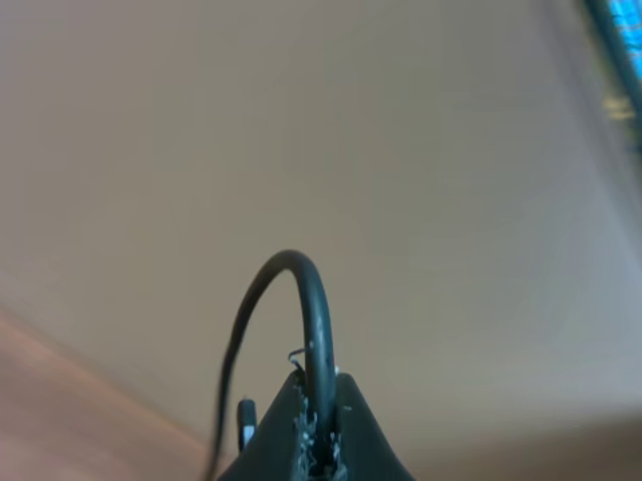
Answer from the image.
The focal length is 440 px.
the spot at (x=298, y=215) distance from viewpoint (cm):
54.6
depth of the spot at (x=119, y=147) (cm):
49.0
distance from the spot at (x=197, y=386) to the spot at (x=191, y=324) (cm):
12.6
true distance the spot at (x=298, y=215) to the spot at (x=603, y=161) (cm):
39.4
more remote of the spot at (x=197, y=386) and the spot at (x=96, y=247):
spot at (x=197, y=386)
lens-to-spot at (x=191, y=324) distance (cm):
61.7
distance camera to the spot at (x=603, y=161) (cm):
54.4
